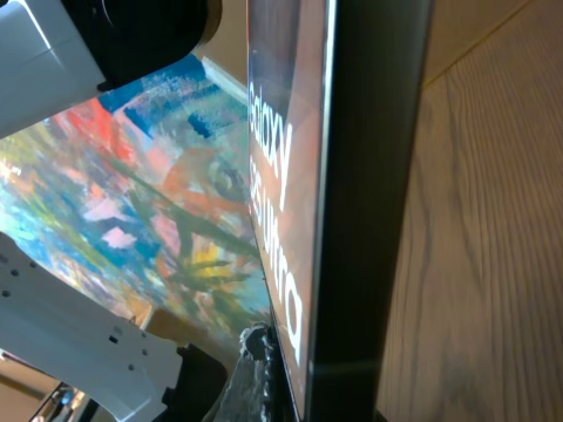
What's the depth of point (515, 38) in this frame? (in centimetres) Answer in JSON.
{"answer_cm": 50.7}

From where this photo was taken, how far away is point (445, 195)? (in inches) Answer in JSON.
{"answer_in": 17.5}

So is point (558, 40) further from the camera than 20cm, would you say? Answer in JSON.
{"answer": true}

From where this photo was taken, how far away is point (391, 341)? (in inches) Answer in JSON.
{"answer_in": 15.1}

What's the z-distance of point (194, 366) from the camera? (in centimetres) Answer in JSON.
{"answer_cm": 35.3}

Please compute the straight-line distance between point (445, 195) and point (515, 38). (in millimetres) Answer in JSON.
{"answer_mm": 252}

